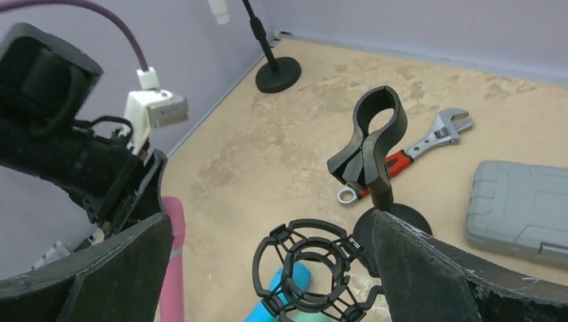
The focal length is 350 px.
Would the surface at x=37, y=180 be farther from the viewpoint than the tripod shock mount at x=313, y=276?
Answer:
yes
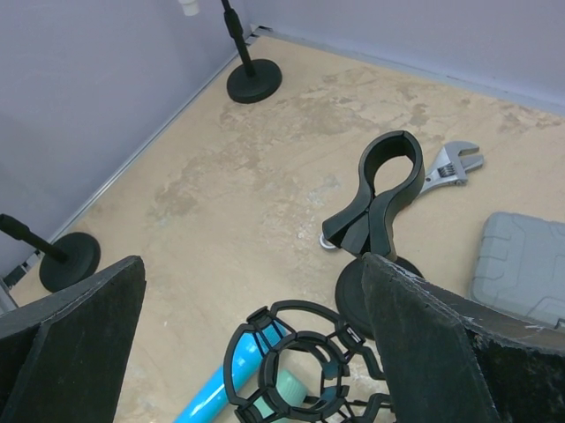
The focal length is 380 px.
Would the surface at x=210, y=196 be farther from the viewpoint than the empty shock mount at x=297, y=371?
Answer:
yes
